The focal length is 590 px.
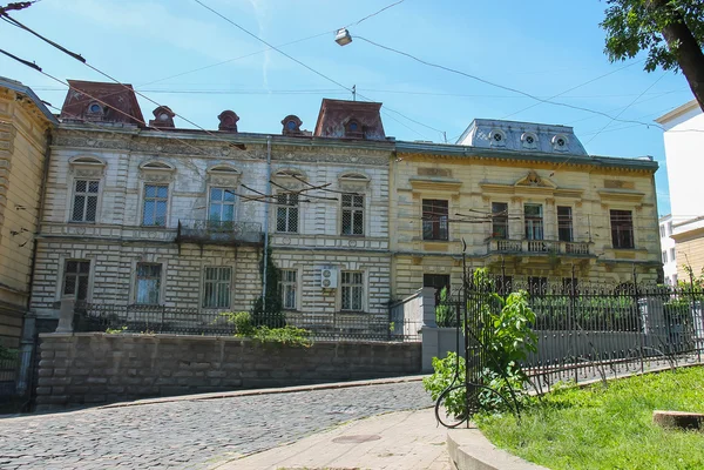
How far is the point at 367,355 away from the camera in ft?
62.4

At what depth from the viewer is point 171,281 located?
2648 cm

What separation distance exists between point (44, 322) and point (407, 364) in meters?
15.7

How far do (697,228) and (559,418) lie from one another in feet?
85.8

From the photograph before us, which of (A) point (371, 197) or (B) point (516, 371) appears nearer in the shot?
(B) point (516, 371)

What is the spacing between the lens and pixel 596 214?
98.1 ft

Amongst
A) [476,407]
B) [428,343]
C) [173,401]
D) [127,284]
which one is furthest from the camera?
[127,284]

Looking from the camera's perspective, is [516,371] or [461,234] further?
[461,234]

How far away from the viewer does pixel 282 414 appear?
1258 cm

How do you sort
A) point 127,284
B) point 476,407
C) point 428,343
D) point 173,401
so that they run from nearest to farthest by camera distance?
point 476,407
point 173,401
point 428,343
point 127,284

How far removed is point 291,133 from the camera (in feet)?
97.8

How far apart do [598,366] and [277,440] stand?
712 centimetres

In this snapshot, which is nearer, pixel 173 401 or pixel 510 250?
pixel 173 401

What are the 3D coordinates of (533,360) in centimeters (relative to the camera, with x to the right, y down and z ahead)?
(359, 248, 1178)

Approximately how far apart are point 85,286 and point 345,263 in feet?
37.9

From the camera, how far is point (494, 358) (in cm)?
805

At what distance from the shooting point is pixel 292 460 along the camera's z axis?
310 inches

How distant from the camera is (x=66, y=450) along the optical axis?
29.7ft

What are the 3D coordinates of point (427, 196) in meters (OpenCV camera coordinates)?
(3.69, -1.86, 28.97)

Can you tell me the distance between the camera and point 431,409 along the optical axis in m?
12.5

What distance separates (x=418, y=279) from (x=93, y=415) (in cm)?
1694

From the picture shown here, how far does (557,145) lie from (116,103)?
2255cm

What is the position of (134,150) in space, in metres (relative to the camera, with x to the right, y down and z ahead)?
(-10.04, -3.87, 27.42)
